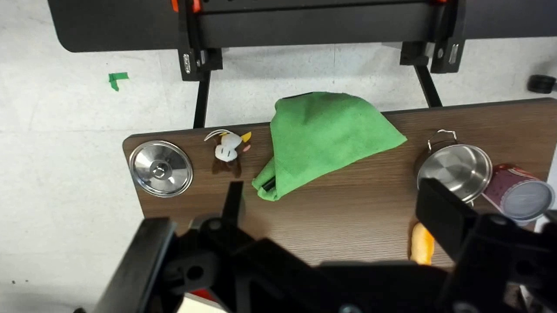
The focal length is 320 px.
Tell me if the metal lid at column 161, row 168 is wider than 20cm. -> No
Range to the green cloth at column 331, row 131? Roughly is fine. -> About 43cm
depth of the metal lid at column 161, row 168
Roughly is fine. -> About 50cm
